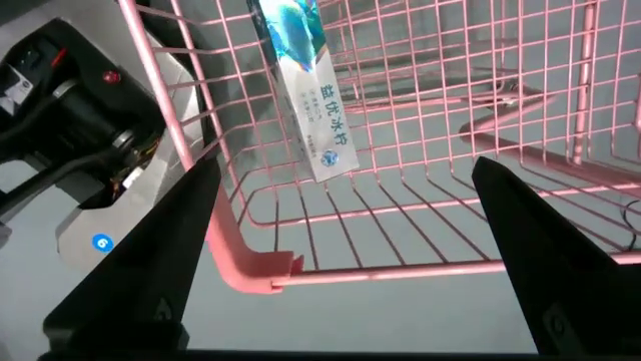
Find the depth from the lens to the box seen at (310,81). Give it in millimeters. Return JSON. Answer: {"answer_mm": 253}
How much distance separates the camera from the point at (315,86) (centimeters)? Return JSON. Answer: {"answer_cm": 25.5}
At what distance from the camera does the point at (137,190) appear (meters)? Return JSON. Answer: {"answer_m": 0.748}
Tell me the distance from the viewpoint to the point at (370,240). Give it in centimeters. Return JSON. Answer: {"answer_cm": 103.1}
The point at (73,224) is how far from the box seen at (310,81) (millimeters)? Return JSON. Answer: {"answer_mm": 752}
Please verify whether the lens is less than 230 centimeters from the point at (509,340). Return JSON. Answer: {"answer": true}
